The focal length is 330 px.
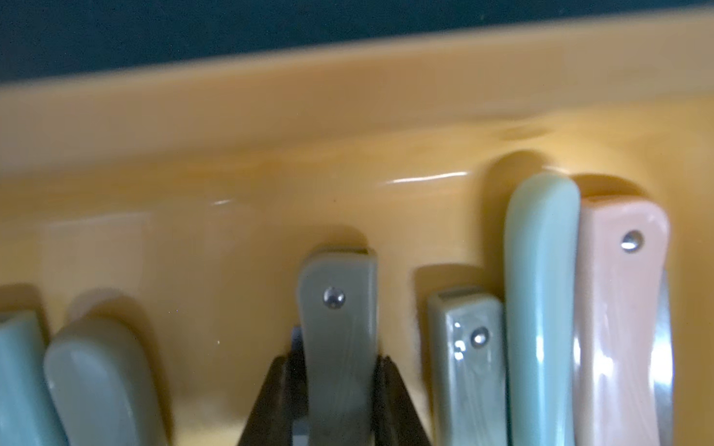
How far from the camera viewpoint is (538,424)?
0.092 meters

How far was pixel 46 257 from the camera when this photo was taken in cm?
8.2

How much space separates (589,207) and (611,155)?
0.018m

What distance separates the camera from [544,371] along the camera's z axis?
89mm

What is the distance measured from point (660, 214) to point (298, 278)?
90 millimetres

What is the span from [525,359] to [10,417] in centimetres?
12.9

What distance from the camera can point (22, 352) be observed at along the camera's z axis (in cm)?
7.8

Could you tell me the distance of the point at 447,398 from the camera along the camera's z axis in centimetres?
9.1

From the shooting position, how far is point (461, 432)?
92 mm

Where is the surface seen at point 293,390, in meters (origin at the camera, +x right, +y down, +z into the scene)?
(-0.017, 0.040, 0.087)

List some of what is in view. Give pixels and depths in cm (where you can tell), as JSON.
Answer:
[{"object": "grey-green fruit knife", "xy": [336, 297], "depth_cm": 8.3}, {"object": "storage box", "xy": [331, 80]}]

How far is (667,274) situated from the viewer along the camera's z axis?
96 millimetres

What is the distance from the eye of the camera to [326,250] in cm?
8.7

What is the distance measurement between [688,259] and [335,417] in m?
0.103

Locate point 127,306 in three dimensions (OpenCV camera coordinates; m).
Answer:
(-0.063, 0.021, 0.087)
